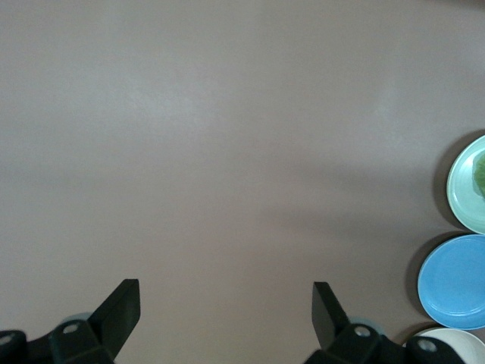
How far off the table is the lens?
roughly 55.5 centimeters
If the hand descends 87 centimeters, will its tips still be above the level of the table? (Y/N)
N
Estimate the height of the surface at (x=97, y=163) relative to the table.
roughly 0.0 centimeters
